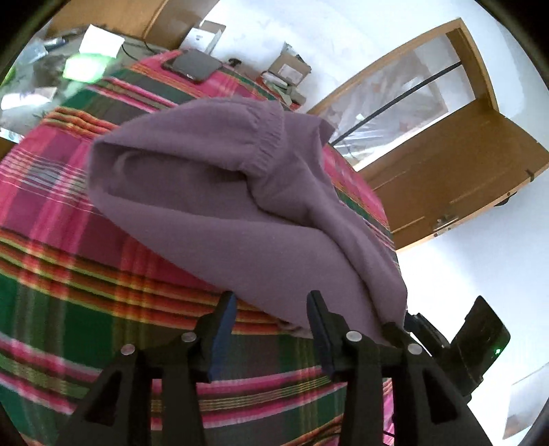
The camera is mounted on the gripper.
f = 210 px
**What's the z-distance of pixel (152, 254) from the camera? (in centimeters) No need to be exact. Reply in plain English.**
The camera is 13 centimetres from pixel (152, 254).

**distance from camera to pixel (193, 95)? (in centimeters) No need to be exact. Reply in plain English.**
Looks like 23 centimetres.

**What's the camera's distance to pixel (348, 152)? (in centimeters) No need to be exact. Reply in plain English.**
Pixel (348, 152) sits about 176 centimetres away.

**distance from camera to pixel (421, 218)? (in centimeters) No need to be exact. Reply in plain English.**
Its depth is about 105 centimetres.

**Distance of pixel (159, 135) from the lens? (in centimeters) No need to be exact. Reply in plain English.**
I'd say 11 centimetres.

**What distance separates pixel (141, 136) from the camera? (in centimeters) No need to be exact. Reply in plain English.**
Depth: 10 centimetres.

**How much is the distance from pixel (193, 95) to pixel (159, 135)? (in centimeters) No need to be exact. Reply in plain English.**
About 18 centimetres apart.

